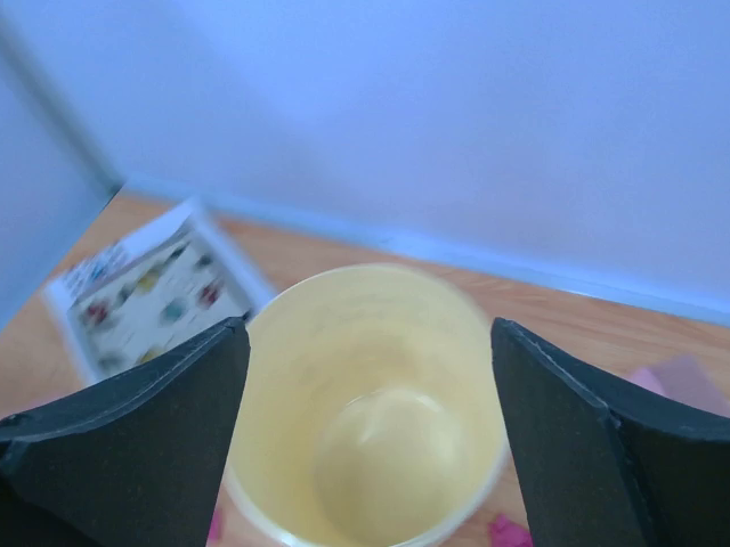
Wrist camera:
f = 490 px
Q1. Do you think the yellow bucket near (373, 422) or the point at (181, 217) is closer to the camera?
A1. the yellow bucket near (373, 422)

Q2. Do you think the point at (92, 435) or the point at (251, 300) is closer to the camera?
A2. the point at (92, 435)

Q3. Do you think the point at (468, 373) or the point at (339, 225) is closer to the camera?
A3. the point at (468, 373)

